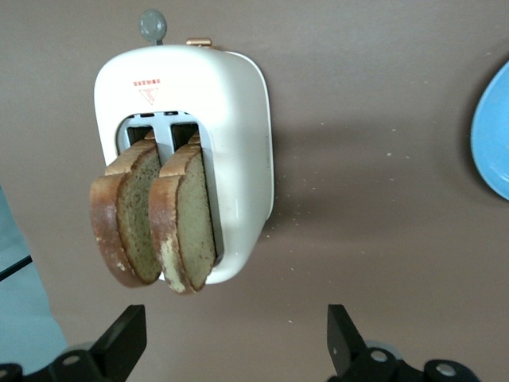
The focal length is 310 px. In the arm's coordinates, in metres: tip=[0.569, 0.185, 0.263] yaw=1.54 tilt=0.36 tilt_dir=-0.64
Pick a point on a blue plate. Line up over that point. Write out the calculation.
Blue plate: pixel (490, 125)
Where the gripper would land: (291, 165)
Gap right in the image ≈ 0.218 m
Gap up in the image ≈ 0.060 m
Image right, in the arm's axes = (cos(yaw), sin(yaw)) = (cos(1.54), sin(1.54)) = (0.031, 1.000)
Image up, in the arm's axes = (-sin(yaw), cos(yaw)) = (-1.000, 0.031)
Move = gap right × image right + gap up × image up = 0.218 × (0.031, 1.000) + 0.060 × (-1.000, 0.031) = (-0.053, 0.220) m
New position = tip + move = (0.569, 0.185) + (-0.053, 0.220) = (0.516, 0.405) m
Length of the move = √((-0.053)² + 0.220²) = 0.226 m
Already lined up (within 0.02 m)? 0.226 ≥ 0.02, so no
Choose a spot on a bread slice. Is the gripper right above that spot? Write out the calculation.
Bread slice: pixel (179, 211)
Where the gripper would land: (291, 165)
Gap right in the image ≈ -0.051 m
Gap up in the image ≈ 0.033 m (measured parallel to the ground, though from here the point appears below the landing spot)
Image right, in the arm's axes = (cos(yaw), sin(yaw)) = (cos(1.54), sin(1.54)) = (0.031, 1.000)
Image up, in the arm's axes = (-sin(yaw), cos(yaw)) = (-1.000, 0.031)
Move = gap right × image right + gap up × image up = -0.051 × (0.031, 1.000) + 0.033 × (-1.000, 0.031) = (-0.035, -0.050) m
New position = tip + move = (0.569, 0.185) + (-0.035, -0.050) = (0.534, 0.135) m
Length of the move = √((-0.035)² + (-0.050)²) = 0.061 m
Lined up (within 0.02 m)? 0.061 ≥ 0.02, so no
